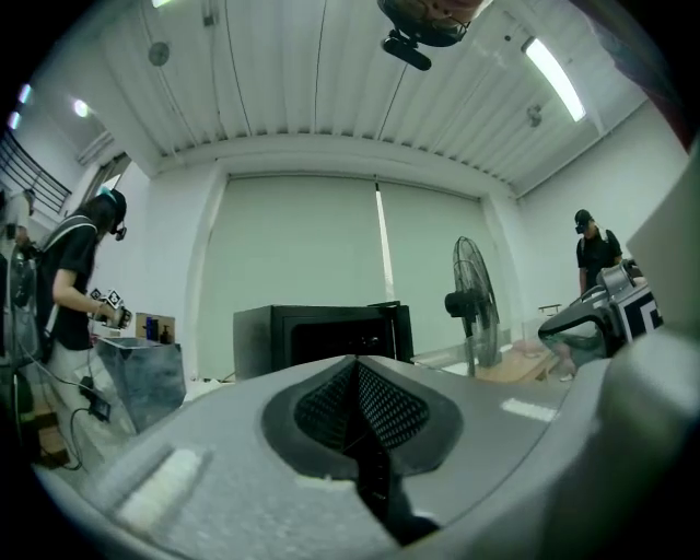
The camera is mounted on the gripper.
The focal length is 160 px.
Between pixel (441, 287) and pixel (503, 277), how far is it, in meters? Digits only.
1.182

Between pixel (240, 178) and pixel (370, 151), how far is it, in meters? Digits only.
1.494

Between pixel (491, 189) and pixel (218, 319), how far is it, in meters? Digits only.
3.840

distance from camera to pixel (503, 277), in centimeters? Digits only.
184.6

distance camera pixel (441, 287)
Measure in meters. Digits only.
1.647

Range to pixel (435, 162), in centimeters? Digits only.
174.1

